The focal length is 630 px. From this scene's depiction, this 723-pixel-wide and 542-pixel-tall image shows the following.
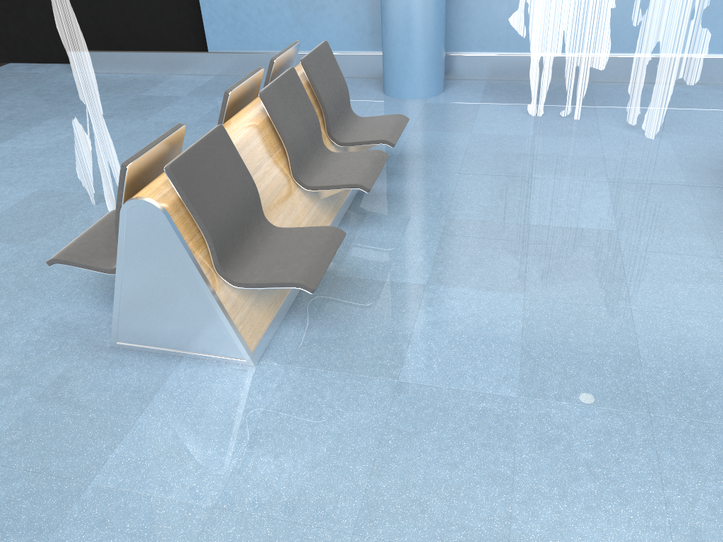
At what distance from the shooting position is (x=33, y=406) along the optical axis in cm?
262

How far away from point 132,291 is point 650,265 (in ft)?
8.44

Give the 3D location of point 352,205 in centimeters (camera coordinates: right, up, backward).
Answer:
(-6, 43, -405)

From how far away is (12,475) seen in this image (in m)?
2.31

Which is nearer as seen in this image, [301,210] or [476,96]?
[301,210]

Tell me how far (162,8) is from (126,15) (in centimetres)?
49

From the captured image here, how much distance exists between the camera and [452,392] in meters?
2.56

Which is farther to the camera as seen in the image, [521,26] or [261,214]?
[521,26]

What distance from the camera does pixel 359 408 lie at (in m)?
2.51

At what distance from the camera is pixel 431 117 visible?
5397mm

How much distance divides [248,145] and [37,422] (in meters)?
1.55

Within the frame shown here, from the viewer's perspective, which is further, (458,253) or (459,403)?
(458,253)

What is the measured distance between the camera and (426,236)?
366cm

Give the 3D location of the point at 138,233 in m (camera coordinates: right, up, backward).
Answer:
(-0.90, 0.15, -2.52)

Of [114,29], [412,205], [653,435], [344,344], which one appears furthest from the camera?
[114,29]

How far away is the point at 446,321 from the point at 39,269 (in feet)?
7.63

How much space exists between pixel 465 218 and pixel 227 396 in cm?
190

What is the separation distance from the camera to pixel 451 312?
119 inches

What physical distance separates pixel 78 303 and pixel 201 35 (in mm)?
4822

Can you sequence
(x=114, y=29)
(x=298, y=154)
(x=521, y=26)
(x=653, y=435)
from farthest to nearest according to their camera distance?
(x=114, y=29)
(x=521, y=26)
(x=298, y=154)
(x=653, y=435)

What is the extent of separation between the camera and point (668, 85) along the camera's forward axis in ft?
14.7

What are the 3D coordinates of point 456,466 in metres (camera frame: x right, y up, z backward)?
(0.34, -0.70, -2.24)

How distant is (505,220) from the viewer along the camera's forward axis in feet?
12.4
